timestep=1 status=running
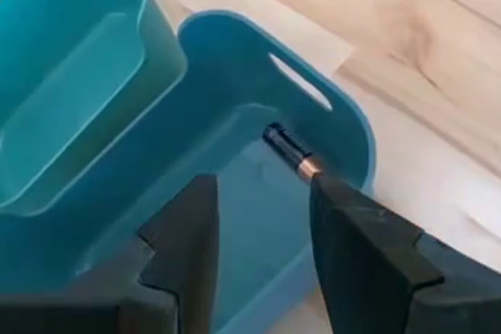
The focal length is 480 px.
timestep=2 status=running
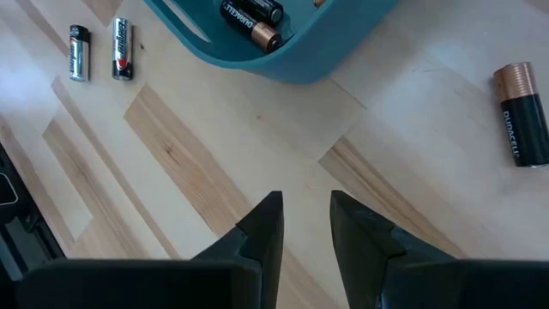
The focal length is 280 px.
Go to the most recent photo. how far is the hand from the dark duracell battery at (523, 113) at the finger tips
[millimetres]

112 millimeters.

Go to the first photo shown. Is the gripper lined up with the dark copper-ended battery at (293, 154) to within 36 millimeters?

No.

